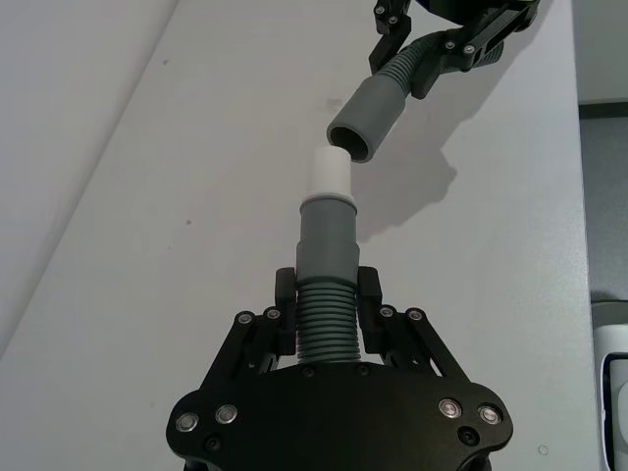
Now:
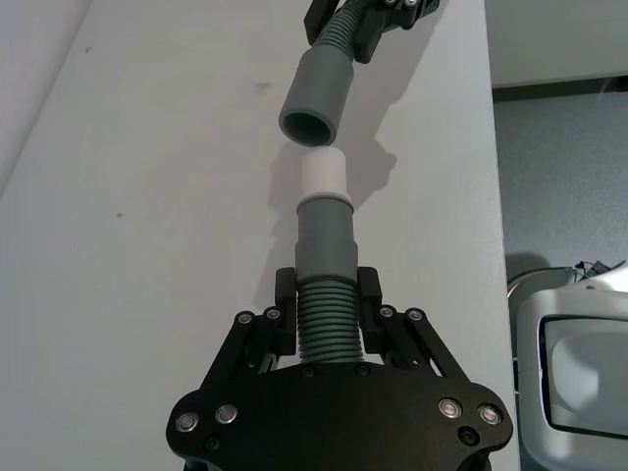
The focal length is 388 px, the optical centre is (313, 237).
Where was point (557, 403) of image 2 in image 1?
[622, 451]
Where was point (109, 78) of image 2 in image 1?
[184, 87]
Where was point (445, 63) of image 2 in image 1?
[520, 79]
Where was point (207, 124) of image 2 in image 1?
[273, 133]
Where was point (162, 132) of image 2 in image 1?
[230, 140]
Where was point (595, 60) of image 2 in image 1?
out of view
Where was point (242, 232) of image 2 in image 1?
hidden
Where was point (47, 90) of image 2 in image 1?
[128, 98]
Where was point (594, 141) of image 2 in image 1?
out of view
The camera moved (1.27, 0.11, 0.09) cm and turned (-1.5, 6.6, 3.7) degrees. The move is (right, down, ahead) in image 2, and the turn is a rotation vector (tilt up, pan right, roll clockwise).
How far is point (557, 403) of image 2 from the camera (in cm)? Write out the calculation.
Match in image 1: (622, 451)
Lens distortion: small
With the camera's turn undone = (622, 451) rotated by (1.5, -6.6, -3.7) degrees = (563, 405)
Disparity in x = 563 - 557 = 6 px, too small to triangulate
Estimated depth: about 71.5 cm
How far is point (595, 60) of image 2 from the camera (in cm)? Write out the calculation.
Match in image 1: out of view, so can't triangulate
Estimated depth: about 108.0 cm
